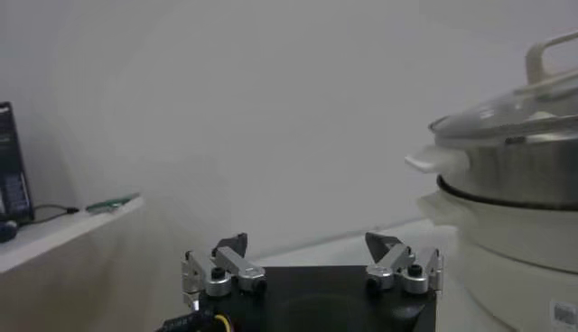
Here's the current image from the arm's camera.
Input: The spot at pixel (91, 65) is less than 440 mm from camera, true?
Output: No.
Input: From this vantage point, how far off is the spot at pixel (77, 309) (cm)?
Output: 72
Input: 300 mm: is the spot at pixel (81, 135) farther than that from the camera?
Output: Yes.
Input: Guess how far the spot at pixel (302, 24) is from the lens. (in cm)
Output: 60
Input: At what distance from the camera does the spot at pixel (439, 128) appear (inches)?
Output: 13
